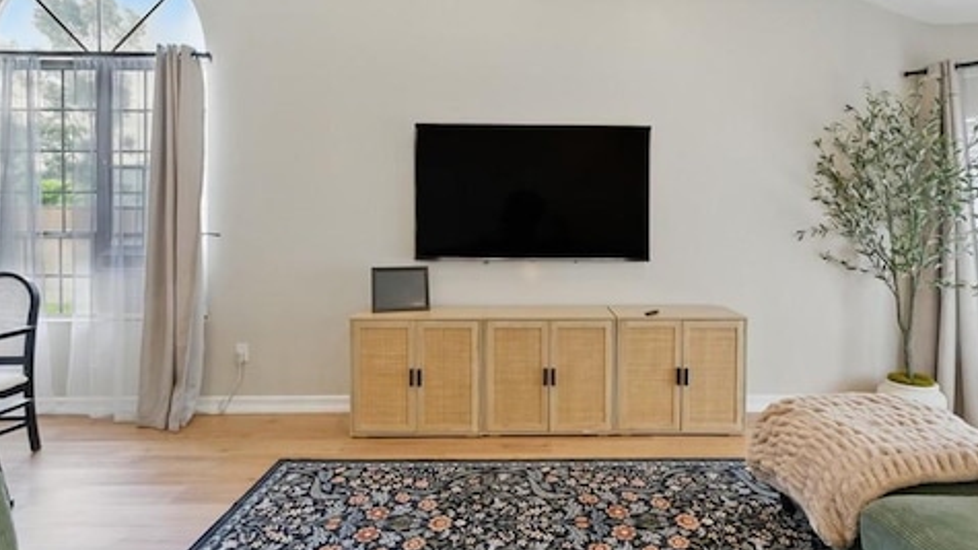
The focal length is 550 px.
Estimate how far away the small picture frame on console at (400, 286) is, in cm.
342.2
